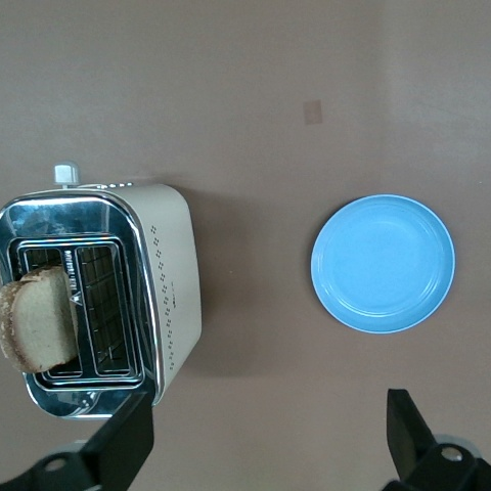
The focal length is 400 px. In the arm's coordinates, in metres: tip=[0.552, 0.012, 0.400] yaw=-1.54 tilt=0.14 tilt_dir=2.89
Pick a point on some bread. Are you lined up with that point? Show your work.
Bread: pixel (34, 309)
Where the gripper would land: (301, 230)
Error right in the image ≈ -0.252 m
Error up in the image ≈ -0.037 m
Image right, in the arm's axes = (cos(yaw), sin(yaw)) = (cos(-1.54), sin(-1.54)) = (0.031, -1.000)
Image up, in the arm's axes = (-sin(yaw), cos(yaw)) = (1.000, 0.031)
Move = error right * image right + error up * image up = -0.252 * (0.031, -1.000) + (-0.037) * (1.000, 0.031) = (-0.045, 0.251) m
New position = tip + move = (0.552, 0.012) + (-0.045, 0.251) = (0.507, 0.263) m
Length of the move = sqrt((-0.045)^2 + 0.251^2) = 0.255 m
Lined up (within 0.02 m)? 0.255 >= 0.02, so no
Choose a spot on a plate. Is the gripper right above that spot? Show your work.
Plate: pixel (384, 258)
Where the gripper would land: (301, 230)
Error right in the image ≈ 0.117 m
Error up in the image ≈ -0.041 m
Image right, in the arm's axes = (cos(yaw), sin(yaw)) = (cos(-1.54), sin(-1.54)) = (0.031, -1.000)
Image up, in the arm's axes = (-sin(yaw), cos(yaw)) = (1.000, 0.031)
Move = error right * image right + error up * image up = 0.117 * (0.031, -1.000) + (-0.041) * (1.000, 0.031) = (-0.037, -0.118) m
New position = tip + move = (0.552, 0.012) + (-0.037, -0.118) = (0.515, -0.106) m
Length of the move = sqrt((-0.037)^2 + (-0.118)^2) = 0.124 m
Lined up (within 0.02 m)? 0.124 >= 0.02, so no
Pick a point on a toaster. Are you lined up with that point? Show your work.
Toaster: pixel (121, 239)
Where the gripper would land: (301, 230)
Error right in the image ≈ -0.169 m
Error up in the image ≈ 0.025 m, after correcting for the viewing angle (in raw pixels, the point is below the landing spot)
Image right, in the arm's axes = (cos(yaw), sin(yaw)) = (cos(-1.54), sin(-1.54)) = (0.031, -1.000)
Image up, in the arm's axes = (-sin(yaw), cos(yaw)) = (1.000, 0.031)
Move = error right * image right + error up * image up = -0.169 * (0.031, -1.000) + 0.025 * (1.000, 0.031) = (0.020, 0.170) m
New position = tip + move = (0.552, 0.012) + (0.020, 0.170) = (0.572, 0.182) m
Length of the move = sqrt(0.020^2 + 0.170^2) = 0.171 m
Lined up (within 0.02 m)? 0.171 >= 0.02, so no
